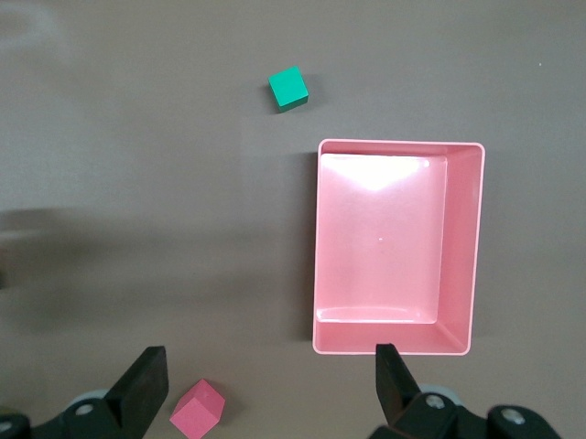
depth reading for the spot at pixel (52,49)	58.6 cm
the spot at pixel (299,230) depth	62.0 cm
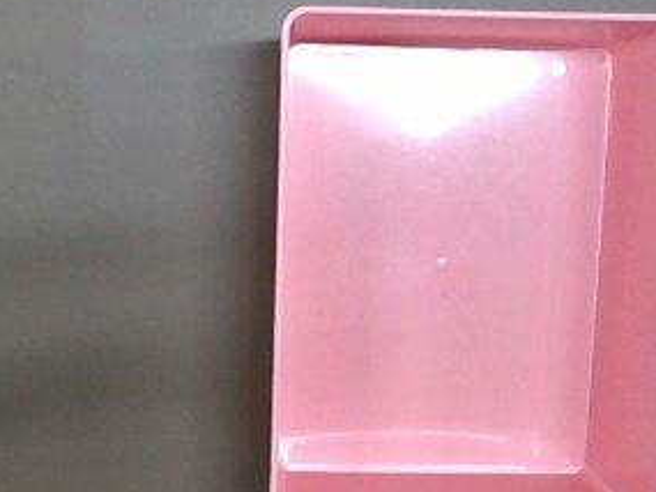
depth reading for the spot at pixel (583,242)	64.0 cm
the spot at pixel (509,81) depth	61.7 cm
